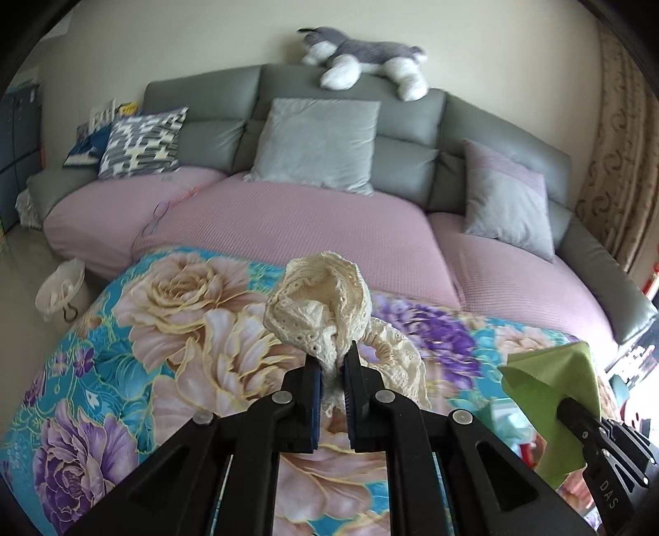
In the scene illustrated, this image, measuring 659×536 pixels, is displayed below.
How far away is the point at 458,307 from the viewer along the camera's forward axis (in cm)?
46.6

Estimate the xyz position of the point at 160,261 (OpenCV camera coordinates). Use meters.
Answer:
(-0.301, -0.041, 0.381)

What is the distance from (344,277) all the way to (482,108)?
122.1 cm

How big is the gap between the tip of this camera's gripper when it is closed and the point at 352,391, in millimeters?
49

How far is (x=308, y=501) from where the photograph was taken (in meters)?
0.171

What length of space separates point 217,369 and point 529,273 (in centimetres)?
76.8

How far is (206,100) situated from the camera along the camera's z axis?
0.834 metres

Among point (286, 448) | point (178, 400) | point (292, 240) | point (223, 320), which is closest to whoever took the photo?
point (286, 448)

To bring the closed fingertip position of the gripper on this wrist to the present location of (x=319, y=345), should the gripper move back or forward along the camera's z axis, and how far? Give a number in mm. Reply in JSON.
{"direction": "back", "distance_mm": 24}

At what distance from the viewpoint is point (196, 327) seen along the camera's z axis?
292mm

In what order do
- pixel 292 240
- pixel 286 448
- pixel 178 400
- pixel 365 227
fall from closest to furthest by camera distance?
pixel 286 448 → pixel 178 400 → pixel 292 240 → pixel 365 227

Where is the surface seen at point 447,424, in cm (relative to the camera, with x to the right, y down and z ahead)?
(3.8, 4.4, 6.5)

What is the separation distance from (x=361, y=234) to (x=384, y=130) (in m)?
0.558

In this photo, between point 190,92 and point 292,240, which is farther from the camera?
point 190,92

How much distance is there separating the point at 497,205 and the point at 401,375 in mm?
793

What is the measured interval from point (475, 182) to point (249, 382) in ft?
2.800

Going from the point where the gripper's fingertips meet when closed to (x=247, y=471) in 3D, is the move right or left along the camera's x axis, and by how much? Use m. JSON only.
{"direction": "left", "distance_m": 0.019}

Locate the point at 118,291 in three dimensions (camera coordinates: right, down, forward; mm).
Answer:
(-338, 12, 304)

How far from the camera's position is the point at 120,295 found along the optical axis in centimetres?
29.9

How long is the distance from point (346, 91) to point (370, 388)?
3.351 feet

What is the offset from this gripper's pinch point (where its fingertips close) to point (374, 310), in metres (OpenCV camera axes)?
(0.069, 0.005, 0.243)

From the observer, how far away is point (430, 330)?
35.8 centimetres

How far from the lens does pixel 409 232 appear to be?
60.9 cm

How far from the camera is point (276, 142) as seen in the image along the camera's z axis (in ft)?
2.352

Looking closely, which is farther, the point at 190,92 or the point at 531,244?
the point at 190,92

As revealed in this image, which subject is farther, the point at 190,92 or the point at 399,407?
the point at 190,92

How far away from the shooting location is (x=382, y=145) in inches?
31.81
